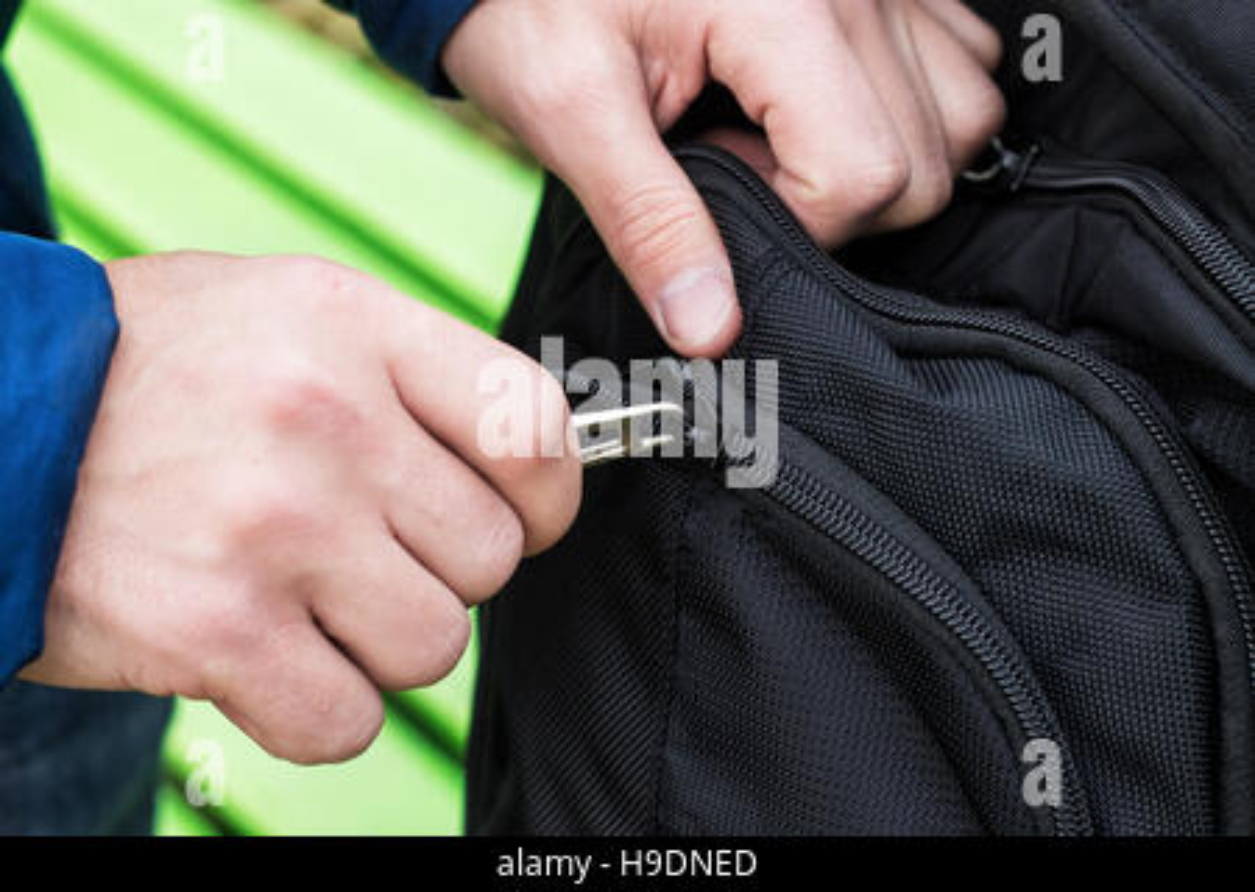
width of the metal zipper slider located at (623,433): 1.2 centimeters
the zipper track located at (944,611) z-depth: 51.8 centimeters
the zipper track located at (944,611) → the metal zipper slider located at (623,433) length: 9.4 centimeters
